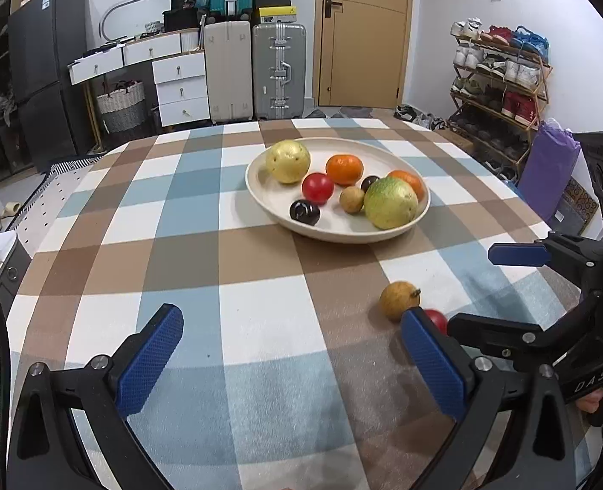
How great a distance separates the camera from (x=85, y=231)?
26.1 cm

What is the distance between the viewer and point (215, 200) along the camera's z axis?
31.4cm

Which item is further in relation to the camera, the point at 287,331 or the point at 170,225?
the point at 170,225

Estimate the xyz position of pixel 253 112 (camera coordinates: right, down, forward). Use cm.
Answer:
(-36.9, -102.8, 183.6)

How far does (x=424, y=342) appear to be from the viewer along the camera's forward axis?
8.8 cm

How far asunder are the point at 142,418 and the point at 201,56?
2047 mm

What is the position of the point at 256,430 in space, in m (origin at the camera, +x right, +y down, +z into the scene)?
(-0.027, 0.121, 0.137)

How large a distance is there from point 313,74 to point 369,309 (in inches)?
99.78

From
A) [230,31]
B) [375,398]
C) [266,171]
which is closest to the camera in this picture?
[375,398]

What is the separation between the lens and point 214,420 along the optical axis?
0.454 ft

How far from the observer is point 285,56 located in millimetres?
1521

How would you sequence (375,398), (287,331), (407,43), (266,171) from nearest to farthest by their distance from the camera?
(375,398) < (287,331) < (266,171) < (407,43)

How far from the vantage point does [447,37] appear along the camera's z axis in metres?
1.524

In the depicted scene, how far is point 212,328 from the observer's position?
0.629 feet

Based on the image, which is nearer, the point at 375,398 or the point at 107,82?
the point at 375,398

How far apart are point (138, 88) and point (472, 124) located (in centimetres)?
262.1

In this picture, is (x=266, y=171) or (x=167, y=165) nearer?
(x=266, y=171)

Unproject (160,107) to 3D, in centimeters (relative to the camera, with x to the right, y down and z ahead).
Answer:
(-110.5, -106.7, 163.0)

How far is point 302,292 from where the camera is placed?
8.76 inches

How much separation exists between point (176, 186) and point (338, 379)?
32.0cm

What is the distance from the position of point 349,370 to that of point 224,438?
0.100 m

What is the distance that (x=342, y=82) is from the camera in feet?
7.256

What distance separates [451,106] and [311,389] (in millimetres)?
2533
